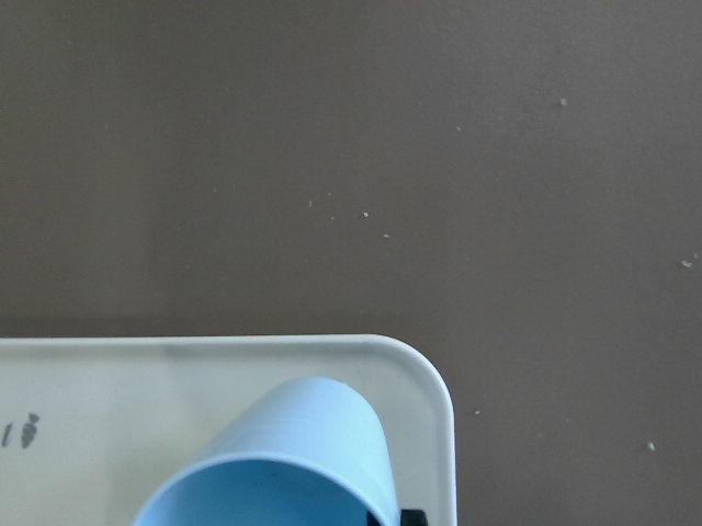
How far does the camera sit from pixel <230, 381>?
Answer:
About 22.8 cm.
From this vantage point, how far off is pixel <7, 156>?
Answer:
About 24.1 cm.
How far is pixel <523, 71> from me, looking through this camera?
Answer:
About 21.7 cm.
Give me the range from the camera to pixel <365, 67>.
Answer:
About 22.4 cm.
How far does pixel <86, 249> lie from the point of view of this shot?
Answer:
About 23.7 cm.
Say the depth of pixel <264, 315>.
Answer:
About 22.8 cm.
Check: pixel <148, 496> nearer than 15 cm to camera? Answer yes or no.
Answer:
No.
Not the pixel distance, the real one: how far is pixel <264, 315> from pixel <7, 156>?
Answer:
About 14.6 cm.
